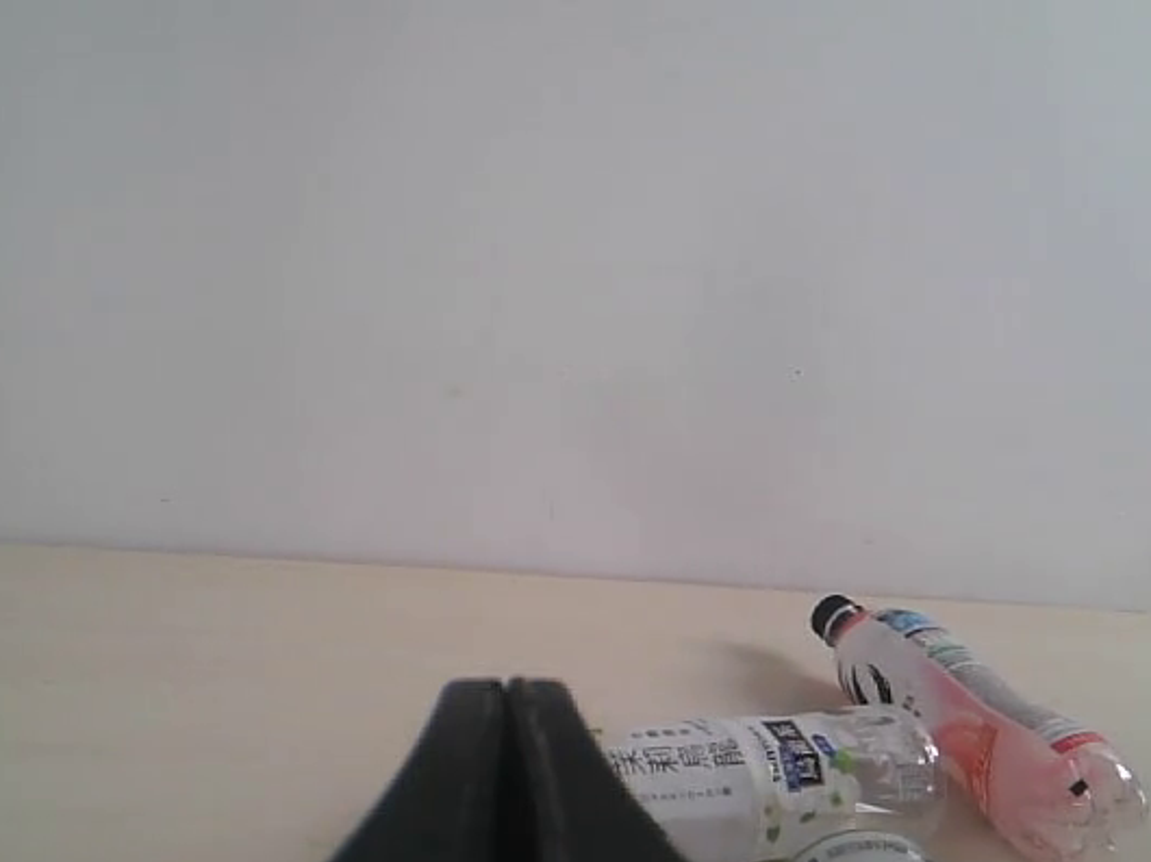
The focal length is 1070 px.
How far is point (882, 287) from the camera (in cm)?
70.9
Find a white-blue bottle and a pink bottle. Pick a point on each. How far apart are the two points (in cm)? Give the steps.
White-blue bottle: pixel (767, 784), depth ~ 45.5 cm
Pink bottle: pixel (976, 728), depth ~ 52.2 cm
Difference in the image plane ~ 11.7 cm
Depth difference = 52.2 - 45.5 = 6.7 cm
Total distance = sqrt(difference in the image plane**2 + depth difference**2) = sqrt(11.7**2 + 6.7**2) = 13.5 cm
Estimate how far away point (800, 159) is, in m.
0.658
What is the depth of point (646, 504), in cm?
74.1
